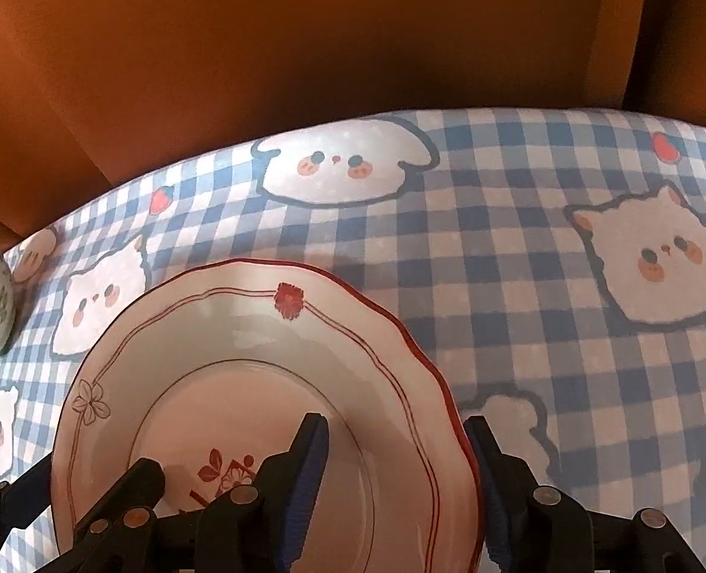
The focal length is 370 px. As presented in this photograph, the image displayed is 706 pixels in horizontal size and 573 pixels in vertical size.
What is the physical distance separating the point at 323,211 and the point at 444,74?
11.3cm

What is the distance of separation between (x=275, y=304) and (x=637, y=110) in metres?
0.266

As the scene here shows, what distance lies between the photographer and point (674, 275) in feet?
0.425

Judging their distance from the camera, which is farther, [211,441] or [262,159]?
[262,159]

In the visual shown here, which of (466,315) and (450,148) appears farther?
(450,148)

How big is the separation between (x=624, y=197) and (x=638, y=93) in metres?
0.101

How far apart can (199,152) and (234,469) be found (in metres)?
0.226

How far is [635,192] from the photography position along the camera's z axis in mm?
158

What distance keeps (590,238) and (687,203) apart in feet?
0.283

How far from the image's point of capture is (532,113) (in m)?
0.183

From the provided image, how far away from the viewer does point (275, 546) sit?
0.198 ft

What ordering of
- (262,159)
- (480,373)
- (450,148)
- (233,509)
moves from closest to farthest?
(233,509) < (480,373) < (450,148) < (262,159)

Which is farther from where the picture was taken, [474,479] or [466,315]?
[466,315]

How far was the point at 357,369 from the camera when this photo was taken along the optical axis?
120 millimetres

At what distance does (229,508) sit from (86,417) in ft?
0.376

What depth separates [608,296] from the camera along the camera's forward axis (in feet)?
0.438

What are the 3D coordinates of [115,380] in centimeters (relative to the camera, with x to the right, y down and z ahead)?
(-11.0, 3.9, 14.0)

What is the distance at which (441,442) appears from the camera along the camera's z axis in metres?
0.092

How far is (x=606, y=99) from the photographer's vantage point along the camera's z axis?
17.6cm

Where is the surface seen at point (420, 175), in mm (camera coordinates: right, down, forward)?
(35, -61, 191)

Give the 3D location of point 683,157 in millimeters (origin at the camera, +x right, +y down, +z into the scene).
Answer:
(205, -94, 154)

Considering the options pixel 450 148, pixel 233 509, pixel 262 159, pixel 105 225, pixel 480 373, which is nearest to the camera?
pixel 233 509

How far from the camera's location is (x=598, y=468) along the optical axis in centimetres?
10.0
